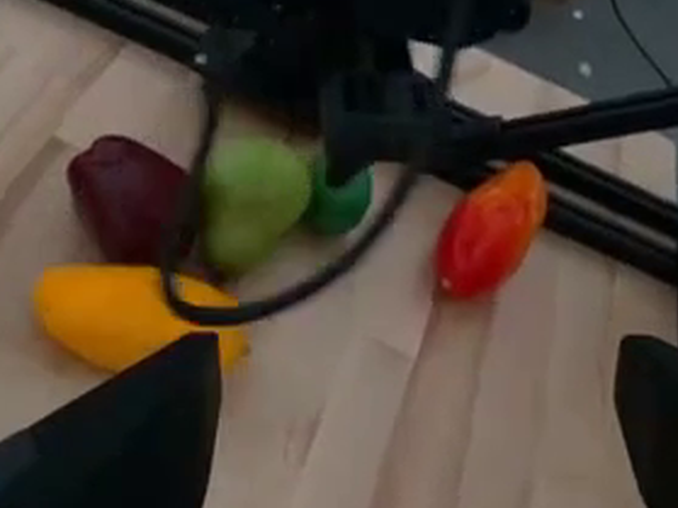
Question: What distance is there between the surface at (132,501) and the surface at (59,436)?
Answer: Close to 0.4 in.

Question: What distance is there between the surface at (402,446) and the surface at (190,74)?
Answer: Close to 12.5 in.

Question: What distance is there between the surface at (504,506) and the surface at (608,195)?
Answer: Close to 11.8 in.

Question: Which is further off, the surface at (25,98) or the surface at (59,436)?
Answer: The surface at (25,98), it's more distant.

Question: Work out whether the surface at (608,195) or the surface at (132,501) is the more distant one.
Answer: Probably the surface at (608,195).

